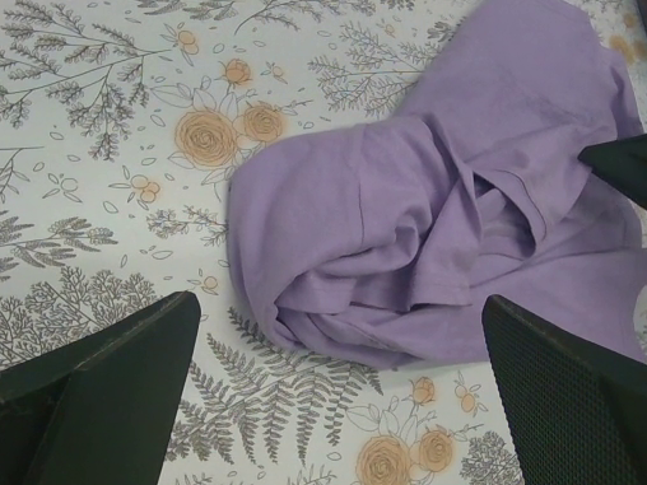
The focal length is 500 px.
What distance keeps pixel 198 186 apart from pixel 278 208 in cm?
5.6

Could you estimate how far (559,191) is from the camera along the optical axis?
15.74 inches

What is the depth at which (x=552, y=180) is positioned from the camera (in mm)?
395

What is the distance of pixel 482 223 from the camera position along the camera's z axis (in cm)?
36.1

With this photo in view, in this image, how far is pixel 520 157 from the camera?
381mm

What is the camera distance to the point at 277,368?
0.990 feet

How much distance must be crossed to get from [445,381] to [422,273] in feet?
0.29

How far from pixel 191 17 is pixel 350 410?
0.28 metres

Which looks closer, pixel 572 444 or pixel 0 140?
pixel 572 444

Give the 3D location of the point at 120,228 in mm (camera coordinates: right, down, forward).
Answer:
(-114, -8, 285)

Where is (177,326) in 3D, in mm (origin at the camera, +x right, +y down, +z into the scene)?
(-39, 22, 134)

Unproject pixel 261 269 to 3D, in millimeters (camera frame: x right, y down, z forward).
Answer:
(-34, 15, 279)

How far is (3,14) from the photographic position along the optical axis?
287 millimetres

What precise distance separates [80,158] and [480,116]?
29.9cm

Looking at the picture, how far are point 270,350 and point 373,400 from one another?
0.08 m

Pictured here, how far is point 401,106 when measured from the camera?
1.263 feet

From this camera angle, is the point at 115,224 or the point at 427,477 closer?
the point at 115,224

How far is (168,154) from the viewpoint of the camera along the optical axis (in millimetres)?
307

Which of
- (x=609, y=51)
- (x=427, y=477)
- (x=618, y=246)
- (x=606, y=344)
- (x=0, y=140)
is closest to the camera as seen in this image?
(x=0, y=140)

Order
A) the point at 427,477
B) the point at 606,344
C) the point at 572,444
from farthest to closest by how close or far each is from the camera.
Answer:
the point at 606,344
the point at 427,477
the point at 572,444

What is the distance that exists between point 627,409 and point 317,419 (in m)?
0.25

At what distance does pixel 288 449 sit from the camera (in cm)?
29.2
